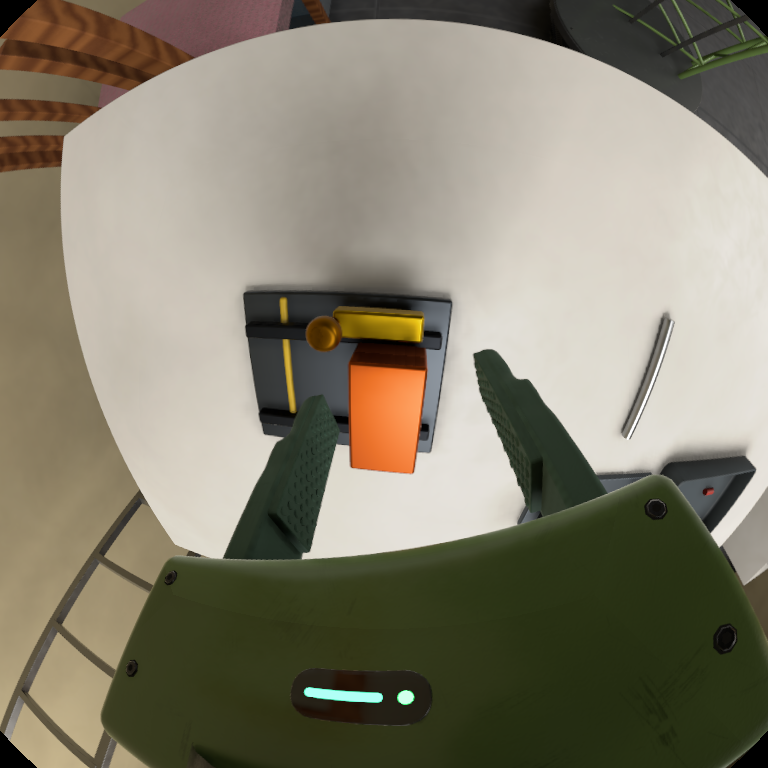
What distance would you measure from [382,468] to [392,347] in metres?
0.072

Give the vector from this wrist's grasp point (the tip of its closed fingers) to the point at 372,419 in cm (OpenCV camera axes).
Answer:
(-1.5, 1.7, 2.1)

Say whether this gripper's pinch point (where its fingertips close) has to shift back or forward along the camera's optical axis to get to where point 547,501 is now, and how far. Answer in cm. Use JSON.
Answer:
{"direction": "back", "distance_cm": 7.7}

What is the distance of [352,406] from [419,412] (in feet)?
0.117

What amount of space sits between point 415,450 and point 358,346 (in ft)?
0.220

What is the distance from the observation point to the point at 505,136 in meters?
0.136

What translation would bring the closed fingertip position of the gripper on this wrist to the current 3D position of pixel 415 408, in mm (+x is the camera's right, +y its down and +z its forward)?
(8, 11, 16)

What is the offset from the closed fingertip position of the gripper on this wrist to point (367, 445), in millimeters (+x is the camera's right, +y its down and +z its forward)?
(-18, 33, 30)

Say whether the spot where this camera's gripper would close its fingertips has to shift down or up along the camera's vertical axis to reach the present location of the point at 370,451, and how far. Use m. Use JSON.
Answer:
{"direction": "down", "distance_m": 0.037}

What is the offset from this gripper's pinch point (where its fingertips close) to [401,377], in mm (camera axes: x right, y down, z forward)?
(0, -5, 8)

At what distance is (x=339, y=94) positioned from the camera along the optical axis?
132mm

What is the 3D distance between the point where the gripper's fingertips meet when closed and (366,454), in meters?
0.055

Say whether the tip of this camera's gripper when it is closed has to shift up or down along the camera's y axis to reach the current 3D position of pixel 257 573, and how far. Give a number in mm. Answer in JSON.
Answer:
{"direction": "down", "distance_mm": 33}

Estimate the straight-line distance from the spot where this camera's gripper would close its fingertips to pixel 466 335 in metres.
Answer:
0.079

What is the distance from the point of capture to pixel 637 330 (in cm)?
18.0

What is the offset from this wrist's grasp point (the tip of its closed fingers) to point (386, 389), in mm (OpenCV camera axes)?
(-7, 1, 12)

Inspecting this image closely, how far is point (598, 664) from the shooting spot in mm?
19

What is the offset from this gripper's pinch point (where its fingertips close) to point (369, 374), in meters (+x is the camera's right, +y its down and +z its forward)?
(-0.016, -0.007, 0.009)

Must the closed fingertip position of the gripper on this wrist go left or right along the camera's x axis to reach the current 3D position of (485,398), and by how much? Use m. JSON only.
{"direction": "right", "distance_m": 0.033}

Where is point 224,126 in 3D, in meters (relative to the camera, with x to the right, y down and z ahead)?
(-0.109, -0.176, 0.142)
